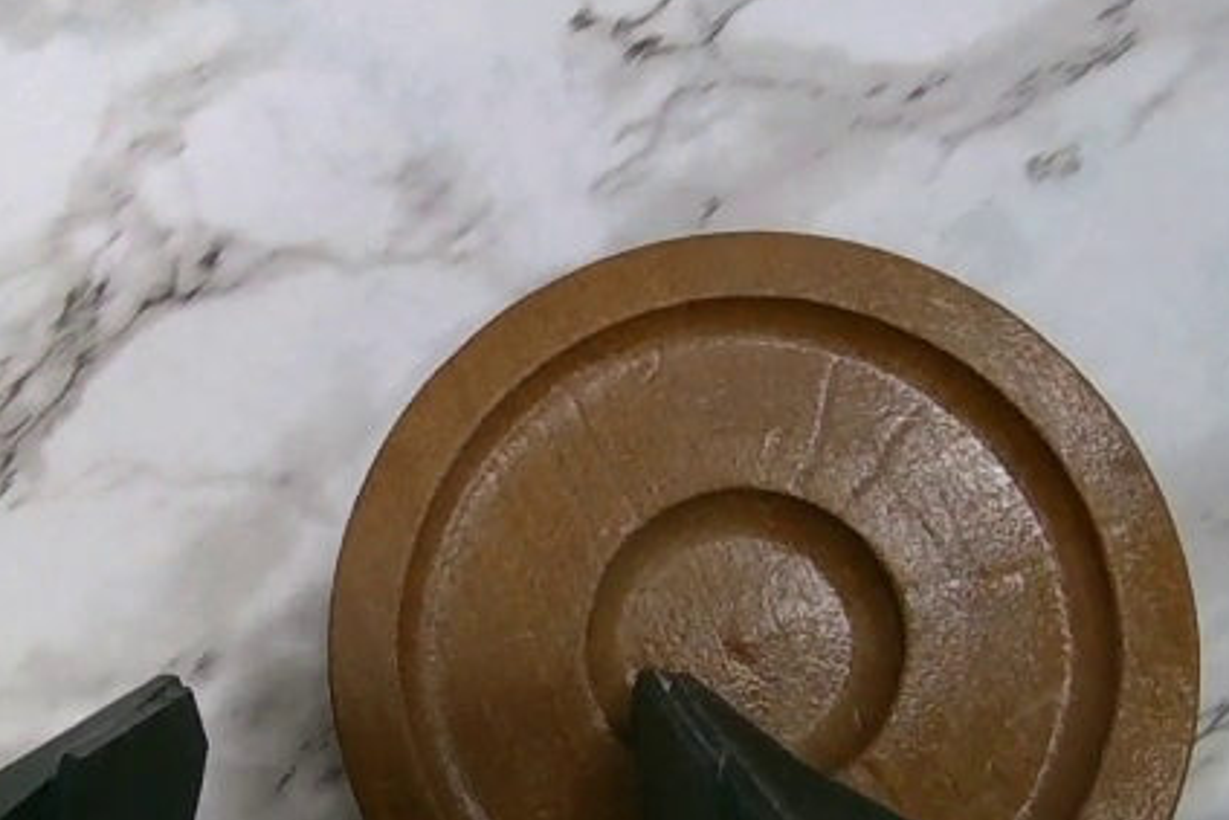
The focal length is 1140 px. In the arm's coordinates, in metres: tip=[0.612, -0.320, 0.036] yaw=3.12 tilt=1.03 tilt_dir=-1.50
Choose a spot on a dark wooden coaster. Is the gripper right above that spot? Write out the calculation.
Dark wooden coaster: at (778, 467)
Spot straight below the gripper: (415, 698)
Offset right in the picture ~ 0.048 m
Offset up in the picture ~ 0.029 m
Picture right, in the arm's axes = (cos(yaw), sin(yaw)) = (cos(3.12), sin(3.12)) = (-1.000, 0.022)
Picture up, in the arm's axes = (-sin(yaw), cos(yaw)) = (-0.022, -1.000)
Move = offset right * picture right + offset up * picture up = 0.048 * (-1.000, 0.022) + 0.029 * (-0.022, -1.000) = (-0.049, -0.028) m
Goal = tip + move = (0.612, -0.320) + (-0.049, -0.028) = (0.563, -0.348) m
Length of the move = sqrt((-0.049)**2 + (-0.028)**2) = 0.056 m
Lined up (within 0.02 m)? 0.056 >= 0.02, so no
